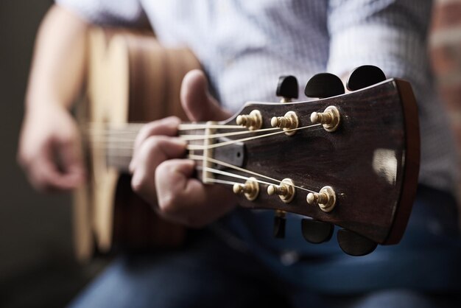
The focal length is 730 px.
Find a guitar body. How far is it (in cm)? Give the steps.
Position in the image: (118, 104)
Opposite edges: (107, 250), (133, 33)
Span in pixels = √((133 - 107)² + (250 - 33)²) = 219 px
Physical span ≈ 39.2 cm
Distance = focal length · physical span / span in pixels = 730 · 39.2 / 219 = 130.7 cm
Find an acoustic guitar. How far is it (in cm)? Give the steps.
Position in the image: (308, 156)
Opposite edges: (96, 147), (418, 163)
Span in pixels = √((418 - 96)² + (163 - 147)²) = 322 px
Physical span ≈ 33.0 cm
Distance = focal length · physical span / span in pixels = 730 · 33.0 / 322 = 74.8 cm
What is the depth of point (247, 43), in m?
1.108
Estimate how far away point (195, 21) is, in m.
1.252
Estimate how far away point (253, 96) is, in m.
1.096
